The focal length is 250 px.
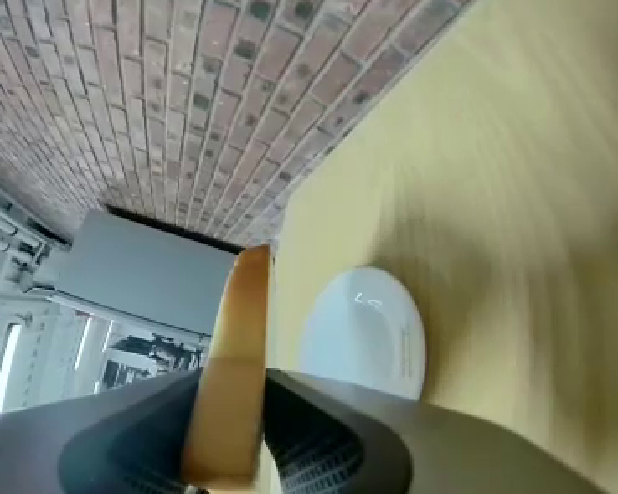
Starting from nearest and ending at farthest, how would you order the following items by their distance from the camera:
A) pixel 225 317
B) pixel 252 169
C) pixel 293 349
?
pixel 225 317 < pixel 293 349 < pixel 252 169

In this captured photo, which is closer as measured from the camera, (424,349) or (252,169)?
(424,349)

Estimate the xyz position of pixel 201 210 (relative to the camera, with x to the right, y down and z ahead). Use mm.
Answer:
(-499, -180, 1114)

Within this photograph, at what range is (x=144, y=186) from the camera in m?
0.950

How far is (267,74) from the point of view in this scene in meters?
0.464

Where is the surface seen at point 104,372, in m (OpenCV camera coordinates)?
(-3.558, 2.347, 3.281)

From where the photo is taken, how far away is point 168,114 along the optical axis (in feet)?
1.856

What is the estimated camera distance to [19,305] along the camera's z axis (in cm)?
188.8

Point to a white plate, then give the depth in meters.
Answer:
[372,329], 0.199 meters

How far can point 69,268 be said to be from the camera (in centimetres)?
95.3

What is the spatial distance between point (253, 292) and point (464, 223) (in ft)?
0.480

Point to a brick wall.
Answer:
[168,0]

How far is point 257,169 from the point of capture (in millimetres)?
783

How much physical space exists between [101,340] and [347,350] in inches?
203.17

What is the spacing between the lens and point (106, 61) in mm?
384

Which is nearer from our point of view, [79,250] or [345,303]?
[345,303]

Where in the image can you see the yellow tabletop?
(568, 164)

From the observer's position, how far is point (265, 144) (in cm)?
67.0

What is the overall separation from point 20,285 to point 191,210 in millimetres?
3211

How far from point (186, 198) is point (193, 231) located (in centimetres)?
45.5
